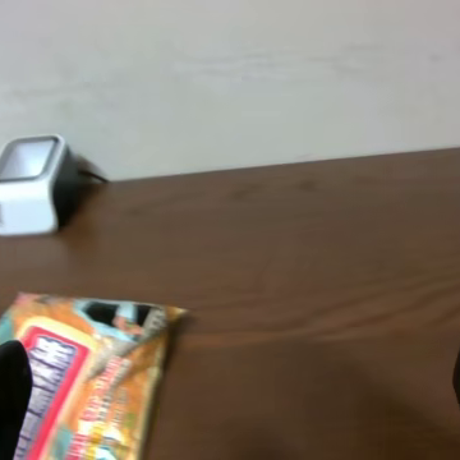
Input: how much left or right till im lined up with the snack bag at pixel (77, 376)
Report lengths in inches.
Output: 4.0 inches to the left or so.
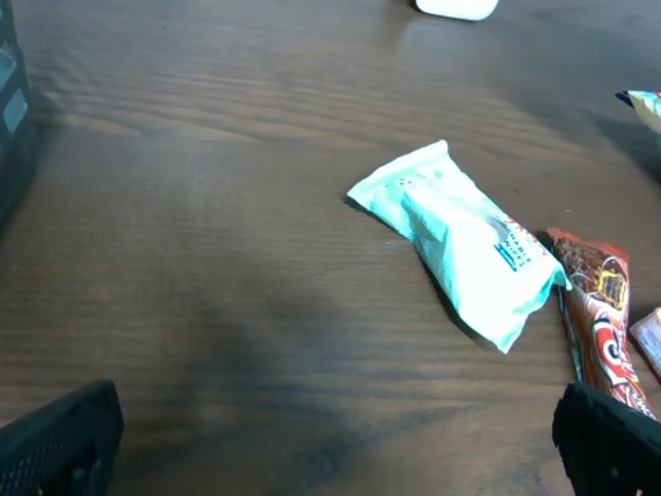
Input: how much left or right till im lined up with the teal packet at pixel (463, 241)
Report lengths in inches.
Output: 2.7 inches to the right or so.
